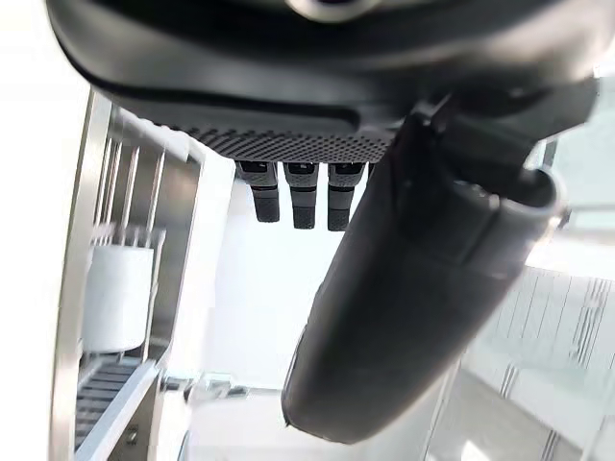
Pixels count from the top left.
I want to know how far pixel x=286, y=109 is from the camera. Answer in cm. 5.5
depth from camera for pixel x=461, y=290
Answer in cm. 5.0
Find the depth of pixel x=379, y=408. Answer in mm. 64
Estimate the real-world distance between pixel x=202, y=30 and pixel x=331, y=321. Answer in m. 0.055
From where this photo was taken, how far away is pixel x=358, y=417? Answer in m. 0.066
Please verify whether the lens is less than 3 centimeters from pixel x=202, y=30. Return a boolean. false
